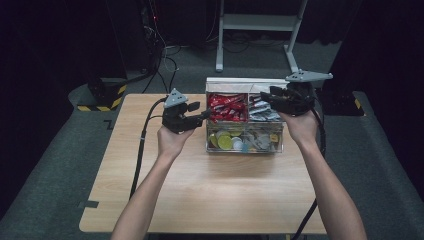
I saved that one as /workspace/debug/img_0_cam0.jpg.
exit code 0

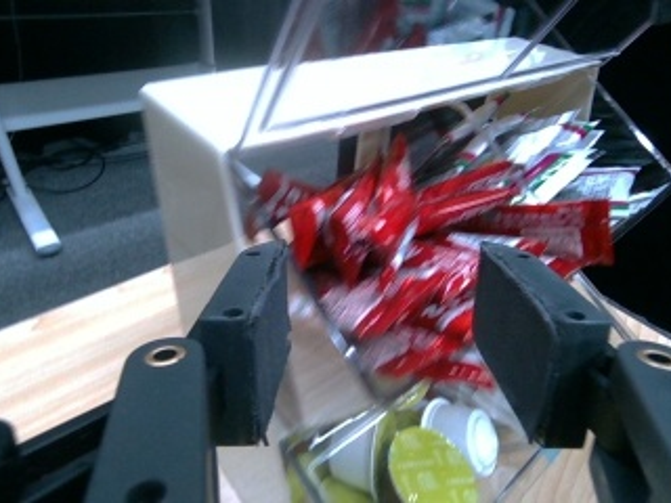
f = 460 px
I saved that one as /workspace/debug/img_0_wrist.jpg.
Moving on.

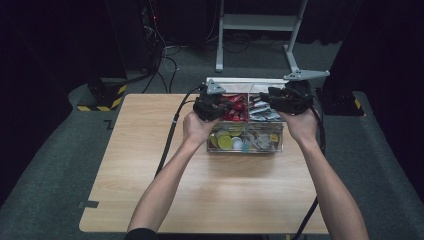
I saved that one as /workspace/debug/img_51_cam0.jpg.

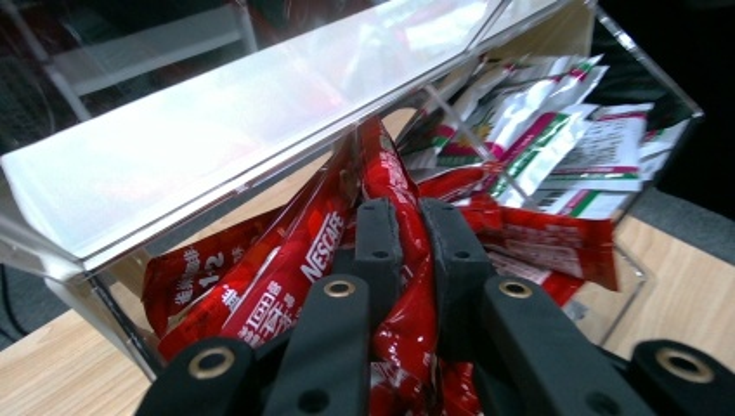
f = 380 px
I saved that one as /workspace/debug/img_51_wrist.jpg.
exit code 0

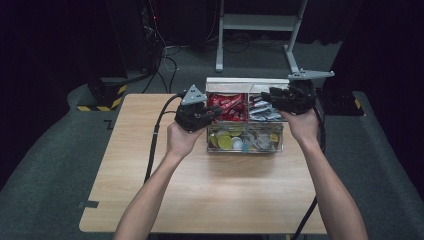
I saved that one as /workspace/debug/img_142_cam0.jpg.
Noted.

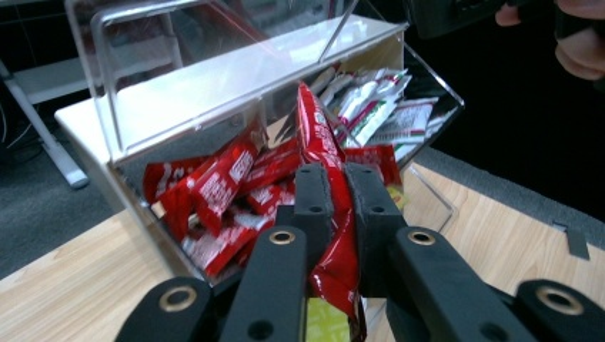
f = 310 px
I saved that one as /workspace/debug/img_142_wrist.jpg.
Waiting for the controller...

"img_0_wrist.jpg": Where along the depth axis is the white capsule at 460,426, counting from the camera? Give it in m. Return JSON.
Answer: {"result_m": 0.265}
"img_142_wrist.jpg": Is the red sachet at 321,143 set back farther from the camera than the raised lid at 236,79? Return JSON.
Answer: {"result": false}
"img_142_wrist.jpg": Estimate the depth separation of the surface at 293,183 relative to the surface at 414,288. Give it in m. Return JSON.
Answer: {"result_m": 0.123}
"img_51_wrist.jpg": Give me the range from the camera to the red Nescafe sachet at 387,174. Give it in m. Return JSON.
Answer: {"result_m": 0.109}
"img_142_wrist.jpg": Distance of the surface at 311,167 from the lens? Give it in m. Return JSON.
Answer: {"result_m": 0.098}
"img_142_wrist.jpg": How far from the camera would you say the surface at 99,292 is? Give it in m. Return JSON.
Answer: {"result_m": 0.349}
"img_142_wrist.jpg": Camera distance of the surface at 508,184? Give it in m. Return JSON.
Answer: {"result_m": 1.320}
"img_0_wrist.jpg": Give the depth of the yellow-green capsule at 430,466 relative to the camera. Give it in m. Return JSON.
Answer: {"result_m": 0.238}
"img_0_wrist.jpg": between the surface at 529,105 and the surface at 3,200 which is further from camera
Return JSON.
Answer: {"result": "surface at 3,200"}
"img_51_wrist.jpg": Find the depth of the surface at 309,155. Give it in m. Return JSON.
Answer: {"result_m": 0.110}
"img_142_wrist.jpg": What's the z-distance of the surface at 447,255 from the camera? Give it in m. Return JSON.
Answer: {"result_m": 0.064}
